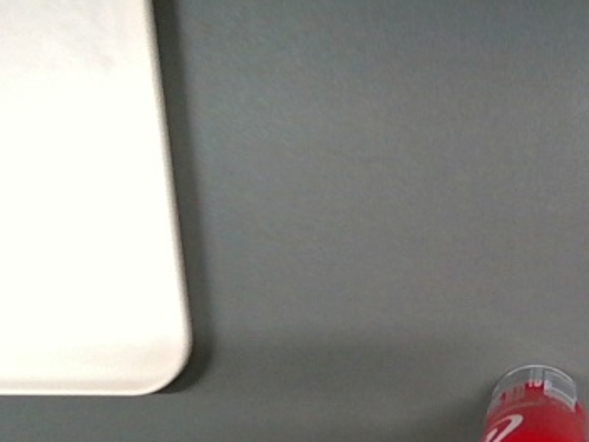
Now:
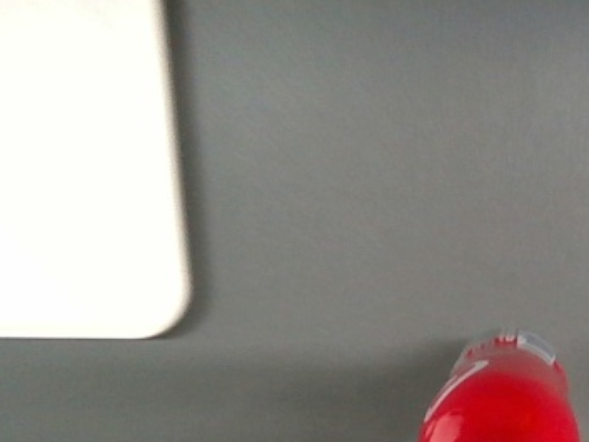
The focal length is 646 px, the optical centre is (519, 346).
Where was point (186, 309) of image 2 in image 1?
[185, 362]
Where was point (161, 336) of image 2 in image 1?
[160, 391]
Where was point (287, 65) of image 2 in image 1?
[293, 93]
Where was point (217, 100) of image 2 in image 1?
[217, 134]
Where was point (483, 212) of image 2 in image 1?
[511, 253]
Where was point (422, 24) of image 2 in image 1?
[442, 43]
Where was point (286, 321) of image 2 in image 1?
[296, 373]
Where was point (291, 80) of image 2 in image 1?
[297, 110]
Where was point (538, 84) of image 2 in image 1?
[573, 108]
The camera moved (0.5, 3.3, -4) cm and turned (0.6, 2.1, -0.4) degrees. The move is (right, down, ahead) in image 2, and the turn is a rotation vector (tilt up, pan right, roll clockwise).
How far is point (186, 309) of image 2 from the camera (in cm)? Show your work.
In image 1: (185, 362)
Lens distortion: small
Without the rotation = (185, 362) rotated by (-0.6, -2.1, 0.4) degrees = (154, 367)
Disparity in y = 367 − 309 = 58 px
Pixels from centre = 367 − 346 = 21 px
Depth = (focal length × move down − pixels from centre × move ahead) / disparity = (646 × 3.3 − 21 × (-4)) / 58 = (2131.8 − (-84)) / 58 = 2215.8 / 58 = 38.2 cm
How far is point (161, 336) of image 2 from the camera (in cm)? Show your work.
In image 1: (160, 391)
Lens distortion: small
Without the rotation = (160, 391) rotated by (-0.6, -2.1, 0.4) degrees = (128, 396)
Disparity in y = 396 − 336 = 60 px
Pixels from centre = 396 − 346 = 50 px
Depth = (focal length × move down − pixels from centre × move ahead) / disparity = (646 × 3.3 − 50 × (-4)) / 60 = (2131.8 − (-200)) / 60 = 2331.8 / 60 = 38.9 cm
